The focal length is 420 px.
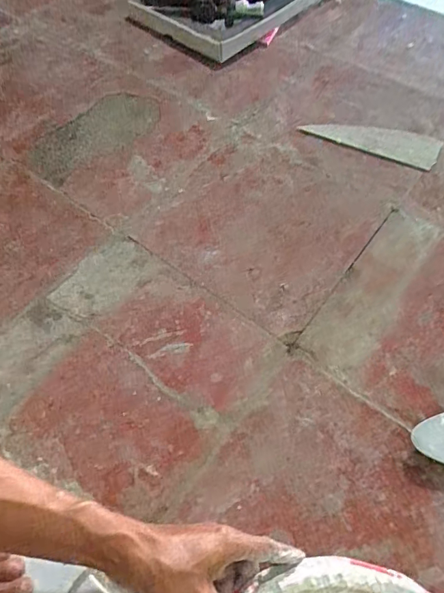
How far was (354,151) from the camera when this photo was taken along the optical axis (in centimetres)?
73.0

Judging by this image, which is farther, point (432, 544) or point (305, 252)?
point (305, 252)

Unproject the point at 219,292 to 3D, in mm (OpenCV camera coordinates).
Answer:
(-3, -5, 574)

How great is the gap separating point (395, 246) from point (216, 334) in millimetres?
296

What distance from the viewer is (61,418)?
489mm

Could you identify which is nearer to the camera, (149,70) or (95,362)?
(95,362)

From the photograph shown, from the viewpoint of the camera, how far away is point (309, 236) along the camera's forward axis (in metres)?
0.63

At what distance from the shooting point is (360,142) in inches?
29.09

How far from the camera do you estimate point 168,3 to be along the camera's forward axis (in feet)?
2.90

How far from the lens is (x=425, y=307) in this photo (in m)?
0.57

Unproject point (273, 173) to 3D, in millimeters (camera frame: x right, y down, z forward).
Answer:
(84, -200, 688)

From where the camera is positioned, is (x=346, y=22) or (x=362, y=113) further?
(x=346, y=22)

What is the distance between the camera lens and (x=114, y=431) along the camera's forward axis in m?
0.48

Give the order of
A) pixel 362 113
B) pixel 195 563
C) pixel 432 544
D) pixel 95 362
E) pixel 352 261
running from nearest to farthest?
pixel 195 563
pixel 432 544
pixel 95 362
pixel 352 261
pixel 362 113

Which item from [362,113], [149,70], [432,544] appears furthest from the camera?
[149,70]

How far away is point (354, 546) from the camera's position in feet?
1.39

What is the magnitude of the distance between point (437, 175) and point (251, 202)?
308mm

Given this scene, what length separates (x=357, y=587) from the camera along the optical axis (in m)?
0.39

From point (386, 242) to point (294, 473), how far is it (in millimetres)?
354

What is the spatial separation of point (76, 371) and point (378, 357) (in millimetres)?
375

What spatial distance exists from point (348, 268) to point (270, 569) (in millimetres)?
377

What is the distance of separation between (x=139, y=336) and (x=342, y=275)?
0.29m

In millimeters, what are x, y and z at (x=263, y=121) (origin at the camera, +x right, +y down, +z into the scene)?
(73, -311, 745)
